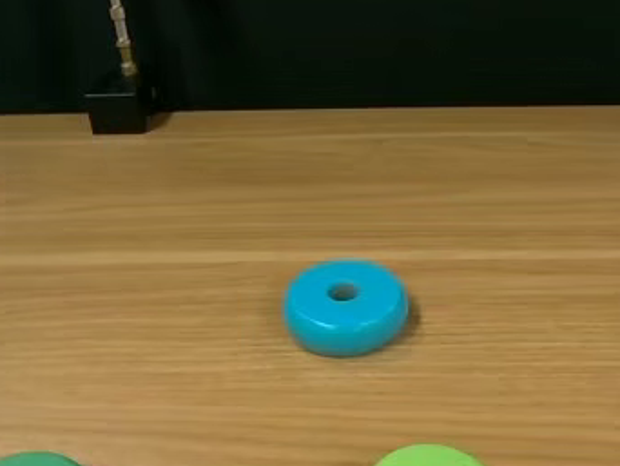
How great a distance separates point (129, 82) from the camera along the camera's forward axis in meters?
0.605

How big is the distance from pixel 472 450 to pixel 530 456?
0.024 meters

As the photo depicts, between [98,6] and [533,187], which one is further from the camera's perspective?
[98,6]

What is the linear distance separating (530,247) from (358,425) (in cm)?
17.4

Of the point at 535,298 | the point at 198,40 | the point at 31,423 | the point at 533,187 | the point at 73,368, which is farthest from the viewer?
the point at 198,40

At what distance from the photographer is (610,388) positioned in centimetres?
31.3

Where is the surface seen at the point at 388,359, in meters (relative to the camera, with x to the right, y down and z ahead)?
(0.039, 0.062, 0.340)

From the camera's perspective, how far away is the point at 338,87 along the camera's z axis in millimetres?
710

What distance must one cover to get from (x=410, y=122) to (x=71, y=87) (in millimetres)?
363

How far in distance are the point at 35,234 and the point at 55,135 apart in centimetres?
16.7

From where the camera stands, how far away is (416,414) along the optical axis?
0.308 meters

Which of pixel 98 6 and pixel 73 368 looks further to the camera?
pixel 98 6

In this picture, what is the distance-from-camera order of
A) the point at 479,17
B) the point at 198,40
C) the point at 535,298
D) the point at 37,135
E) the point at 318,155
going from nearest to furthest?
the point at 535,298, the point at 318,155, the point at 37,135, the point at 479,17, the point at 198,40

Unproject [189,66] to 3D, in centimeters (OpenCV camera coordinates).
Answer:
(-12.0, -16.7, 71.9)

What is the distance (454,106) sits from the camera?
703 millimetres

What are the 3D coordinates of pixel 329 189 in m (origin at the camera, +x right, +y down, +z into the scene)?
(0.014, -0.030, 0.492)

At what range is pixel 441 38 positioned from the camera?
67.4 centimetres

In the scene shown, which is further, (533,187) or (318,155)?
(318,155)

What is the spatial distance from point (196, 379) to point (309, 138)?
278 mm

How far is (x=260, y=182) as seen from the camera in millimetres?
509

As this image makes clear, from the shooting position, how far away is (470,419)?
30.3 cm

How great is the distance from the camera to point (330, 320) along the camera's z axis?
1.109ft

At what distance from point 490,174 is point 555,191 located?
4.7 cm
